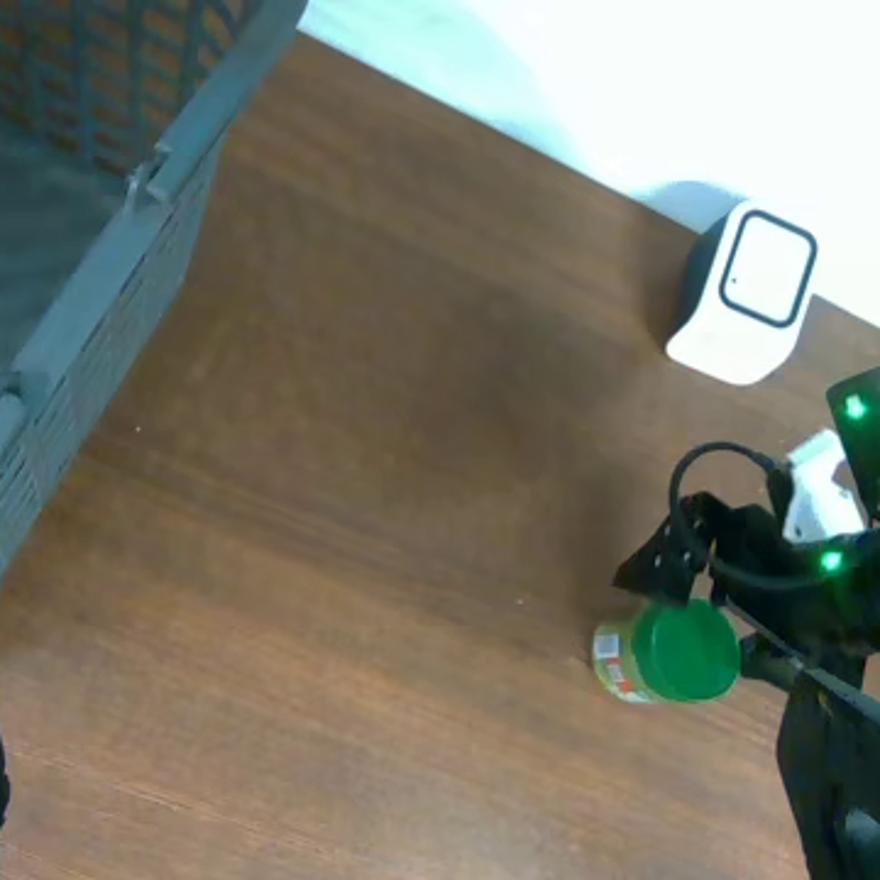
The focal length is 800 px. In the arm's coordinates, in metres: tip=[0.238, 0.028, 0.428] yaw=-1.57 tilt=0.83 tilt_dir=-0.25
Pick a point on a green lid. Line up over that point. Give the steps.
Green lid: at (683, 636)
Spot straight below the gripper: (205, 718)
Offset right in the picture ≈ 0.262 m
Offset up in the picture ≈ 0.048 m
Picture right, in the arm's axes = (cos(yaw), sin(yaw)) = (cos(-1.57), sin(-1.57)) = (0.001, -1.000)
Picture up, in the arm's axes = (-sin(yaw), cos(yaw)) = (1.000, 0.001)
Move = offset right × picture right + offset up × picture up = 0.262 × (0.001, -1.000) + 0.048 × (1.000, 0.001) = (0.048, -0.262) m
Target = tip + move = (0.238, 0.028) + (0.048, -0.262) = (0.286, -0.234) m
Length of the move = √(0.048² + (-0.262)²) = 0.266 m
Lined up already (within 0.02 m)? 0.266 ≥ 0.02, so no
